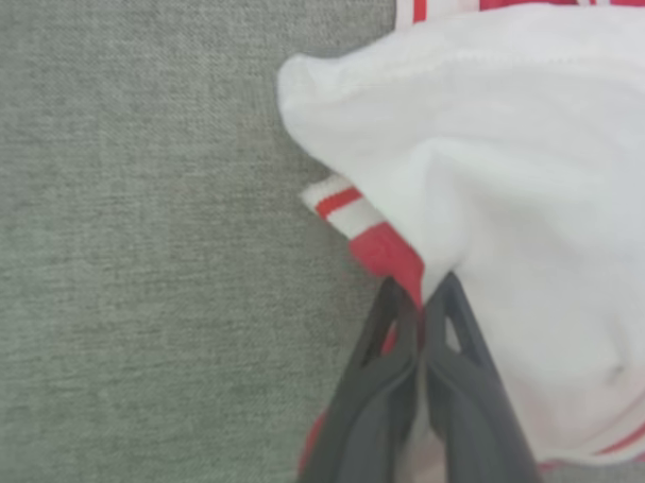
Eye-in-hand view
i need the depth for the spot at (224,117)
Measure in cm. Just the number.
14
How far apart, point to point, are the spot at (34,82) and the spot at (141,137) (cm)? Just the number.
3
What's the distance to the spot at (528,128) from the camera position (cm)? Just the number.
12
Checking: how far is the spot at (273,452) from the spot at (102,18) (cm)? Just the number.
12
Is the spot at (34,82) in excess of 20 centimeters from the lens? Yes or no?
No.
